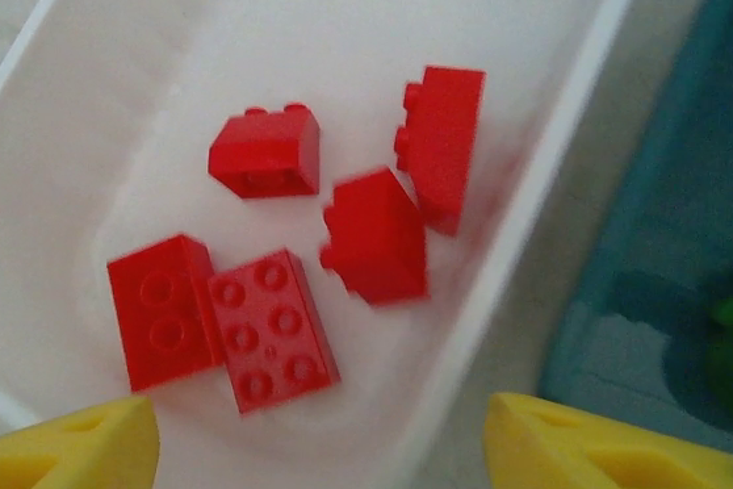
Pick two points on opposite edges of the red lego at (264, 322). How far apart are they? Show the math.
Physical span: about 4.5 cm
Opposite edges: (245, 265), (291, 398)
Span in pixels = sqrt((291 - 245)^2 + (398 - 265)^2) = 141 px
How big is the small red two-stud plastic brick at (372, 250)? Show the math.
Physical span: about 4.5 cm
Opposite edges: (369, 173), (375, 304)
Span in pixels = sqrt((375 - 369)^2 + (304 - 173)^2) = 131 px
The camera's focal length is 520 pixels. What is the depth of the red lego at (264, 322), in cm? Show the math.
Distance from the camera = focal length * physical span / span in pixels = 520 * 4.5 / 141 = 16.6 cm
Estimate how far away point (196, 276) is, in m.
0.175
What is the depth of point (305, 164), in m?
0.178
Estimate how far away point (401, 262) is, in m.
0.156
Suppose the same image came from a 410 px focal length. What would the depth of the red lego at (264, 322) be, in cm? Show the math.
Distance from the camera = focal length * physical span / span in pixels = 410 * 4.5 / 141 = 13.1 cm
